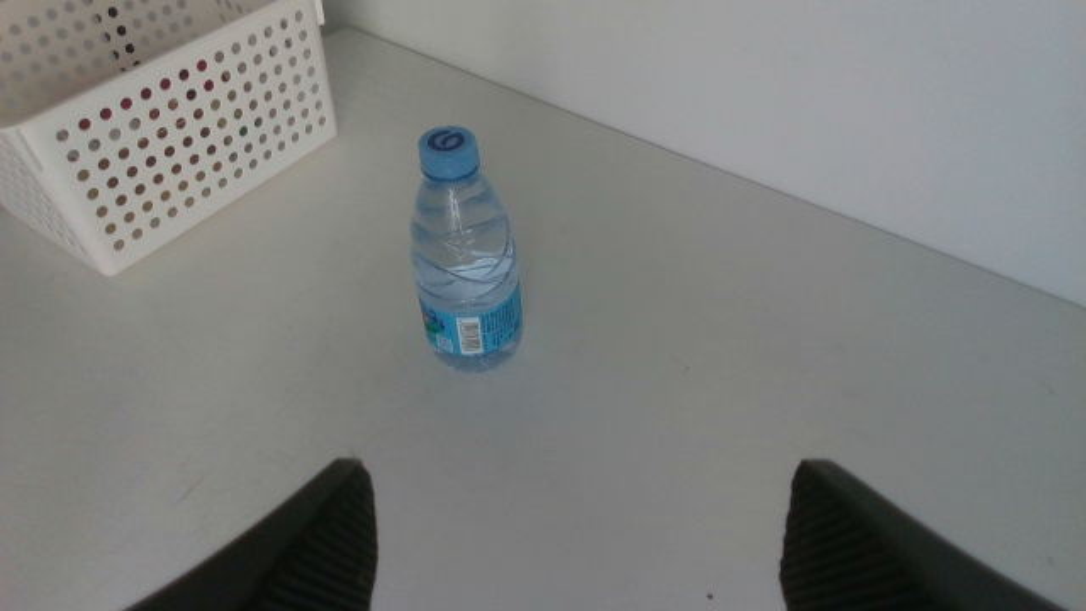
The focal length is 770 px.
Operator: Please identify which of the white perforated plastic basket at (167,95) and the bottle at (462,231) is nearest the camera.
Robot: the bottle
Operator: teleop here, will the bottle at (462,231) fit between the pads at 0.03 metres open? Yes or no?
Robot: no
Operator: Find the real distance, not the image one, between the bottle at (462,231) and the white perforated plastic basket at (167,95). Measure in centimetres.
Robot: 26.8 centimetres
